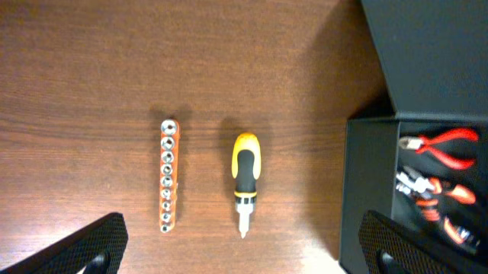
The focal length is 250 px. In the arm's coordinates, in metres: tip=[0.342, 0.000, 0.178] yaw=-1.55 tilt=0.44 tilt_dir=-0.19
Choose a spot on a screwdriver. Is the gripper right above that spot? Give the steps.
Screwdriver: at (246, 154)
Where the gripper would land: (227, 162)
Error right in the image ≈ 0.019 m
Error up in the image ≈ 0.013 m
Image right, in the arm's axes = (cos(yaw), sin(yaw)) = (cos(-1.55), sin(-1.55)) = (0.021, -1.000)
Image up, in the arm's axes = (-sin(yaw), cos(yaw)) = (1.000, 0.021)
Move = error right × image right + error up × image up = 0.019 × (0.021, -1.000) + 0.013 × (1.000, 0.021) = (0.013, -0.019) m
Goal = tip + move = (0.342, 0.000) + (0.013, -0.019) = (0.355, -0.019) m
Distance to move = √(0.013² + (-0.019)²) = 0.023 m
Lined up (within 0.02 m)? 0.023 ≥ 0.02, so no
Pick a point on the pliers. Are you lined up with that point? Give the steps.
Pliers: at (419, 143)
Where the gripper would land: (227, 162)
Error right in the image ≈ 0.234 m
Error up in the image ≈ 0.025 m
Image right, in the arm's axes = (cos(yaw), sin(yaw)) = (cos(-1.55), sin(-1.55)) = (0.021, -1.000)
Image up, in the arm's axes = (-sin(yaw), cos(yaw)) = (1.000, 0.021)
Move = error right × image right + error up × image up = 0.234 × (0.021, -1.000) + 0.025 × (1.000, 0.021) = (0.030, -0.233) m
Goal = tip + move = (0.342, 0.000) + (0.030, -0.233) = (0.372, -0.233) m
Distance to move = √(0.030² + (-0.233)²) = 0.235 m
Lined up (within 0.02 m)? 0.235 ≥ 0.02, so no
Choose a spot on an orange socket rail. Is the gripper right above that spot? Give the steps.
Orange socket rail: at (170, 125)
Where the gripper would land: (227, 162)
Error right in the image ≈ -0.060 m
Error up in the image ≈ 0.041 m
Image right, in the arm's axes = (cos(yaw), sin(yaw)) = (cos(-1.55), sin(-1.55)) = (0.021, -1.000)
Image up, in the arm's axes = (-sin(yaw), cos(yaw)) = (1.000, 0.021)
Move = error right × image right + error up × image up = -0.060 × (0.021, -1.000) + 0.041 × (1.000, 0.021) = (0.040, 0.061) m
Goal = tip + move = (0.342, 0.000) + (0.040, 0.061) = (0.382, 0.061) m
Distance to move = √(0.040² + 0.061²) = 0.073 m
Lined up (within 0.02 m)? 0.073 ≥ 0.02, so no
